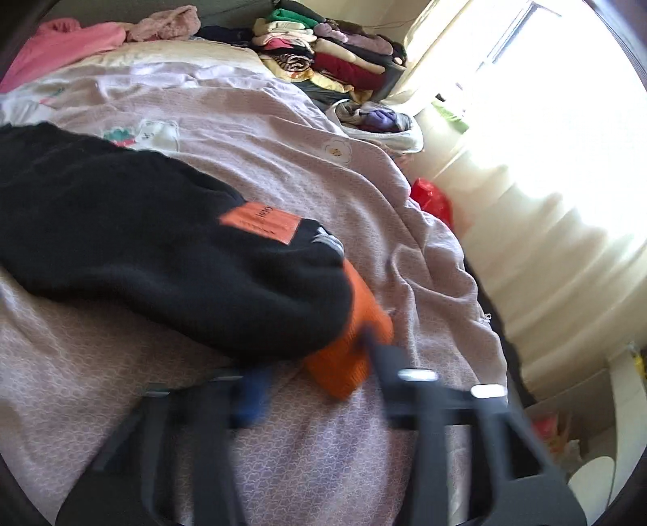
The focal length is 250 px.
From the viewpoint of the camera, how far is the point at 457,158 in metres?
1.149

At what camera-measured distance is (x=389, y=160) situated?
0.775 ft

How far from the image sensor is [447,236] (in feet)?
0.639

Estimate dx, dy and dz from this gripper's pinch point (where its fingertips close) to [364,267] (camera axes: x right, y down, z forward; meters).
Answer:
(0.028, -0.035, 0.039)

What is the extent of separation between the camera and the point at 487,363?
0.146 metres

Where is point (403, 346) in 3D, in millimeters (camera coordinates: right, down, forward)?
(47, 46, 131)

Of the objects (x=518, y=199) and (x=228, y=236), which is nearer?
(x=228, y=236)

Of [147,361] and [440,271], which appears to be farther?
[440,271]

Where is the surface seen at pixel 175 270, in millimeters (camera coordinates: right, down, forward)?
(-57, 2, 85)

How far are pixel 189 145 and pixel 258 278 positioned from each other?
151 millimetres

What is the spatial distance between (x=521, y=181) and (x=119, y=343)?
1.414m

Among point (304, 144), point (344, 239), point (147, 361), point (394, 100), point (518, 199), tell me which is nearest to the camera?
point (147, 361)

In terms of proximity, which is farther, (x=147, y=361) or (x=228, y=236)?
(x=228, y=236)

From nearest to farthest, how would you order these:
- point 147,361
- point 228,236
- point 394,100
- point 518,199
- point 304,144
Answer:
point 147,361
point 228,236
point 304,144
point 518,199
point 394,100

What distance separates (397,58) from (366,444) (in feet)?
6.647

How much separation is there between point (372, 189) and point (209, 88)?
0.247 metres

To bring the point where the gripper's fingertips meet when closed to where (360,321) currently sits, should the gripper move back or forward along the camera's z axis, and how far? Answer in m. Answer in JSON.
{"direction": "back", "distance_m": 0.021}

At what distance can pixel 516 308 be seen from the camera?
955mm

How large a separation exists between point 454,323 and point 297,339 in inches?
4.86

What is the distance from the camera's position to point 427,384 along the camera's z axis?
71mm

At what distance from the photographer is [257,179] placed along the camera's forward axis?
174 mm

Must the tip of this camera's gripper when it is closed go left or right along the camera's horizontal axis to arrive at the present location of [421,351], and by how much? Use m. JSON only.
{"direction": "right", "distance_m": 0.059}

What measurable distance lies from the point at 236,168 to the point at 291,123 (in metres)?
0.135

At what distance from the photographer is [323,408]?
9.9cm

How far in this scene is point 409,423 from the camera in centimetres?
6.3

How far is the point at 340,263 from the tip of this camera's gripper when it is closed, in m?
0.040

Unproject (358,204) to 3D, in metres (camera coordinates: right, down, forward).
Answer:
(0.031, -0.051, 0.203)
